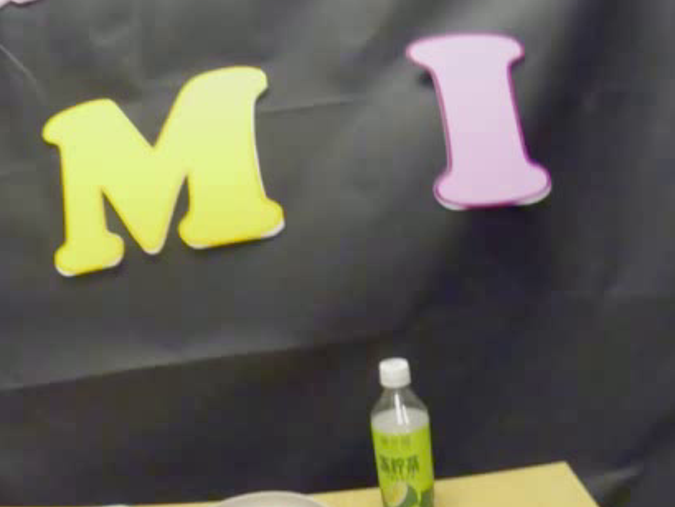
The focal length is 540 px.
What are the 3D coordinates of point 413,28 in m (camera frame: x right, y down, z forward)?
(0.105, -0.401, 0.738)

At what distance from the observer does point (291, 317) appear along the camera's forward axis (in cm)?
72.2

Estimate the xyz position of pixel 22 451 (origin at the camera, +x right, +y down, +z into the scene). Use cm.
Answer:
(-54.0, 33.2, 71.4)

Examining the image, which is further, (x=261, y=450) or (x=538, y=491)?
(x=261, y=450)

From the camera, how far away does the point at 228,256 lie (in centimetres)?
73.2

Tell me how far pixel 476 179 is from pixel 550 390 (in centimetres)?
36.5

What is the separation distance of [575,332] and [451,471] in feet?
0.994

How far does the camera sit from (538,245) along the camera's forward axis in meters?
0.713

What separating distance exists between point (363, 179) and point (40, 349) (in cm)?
56.3

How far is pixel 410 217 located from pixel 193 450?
0.494 meters

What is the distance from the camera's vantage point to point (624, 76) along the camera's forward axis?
2.334ft

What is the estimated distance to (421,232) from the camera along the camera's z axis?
2.357 feet

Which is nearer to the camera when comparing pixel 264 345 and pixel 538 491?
pixel 538 491

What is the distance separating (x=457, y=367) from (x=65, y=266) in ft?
2.004

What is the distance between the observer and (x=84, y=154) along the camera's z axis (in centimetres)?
74.3

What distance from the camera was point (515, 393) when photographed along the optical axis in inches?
28.15

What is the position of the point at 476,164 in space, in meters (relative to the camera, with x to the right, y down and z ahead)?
(0.187, -0.148, 0.716)

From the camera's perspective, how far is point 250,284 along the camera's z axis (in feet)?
2.388

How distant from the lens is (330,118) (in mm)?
738

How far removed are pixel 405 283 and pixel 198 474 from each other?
1.467 ft

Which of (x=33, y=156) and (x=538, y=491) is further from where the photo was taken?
(x=33, y=156)
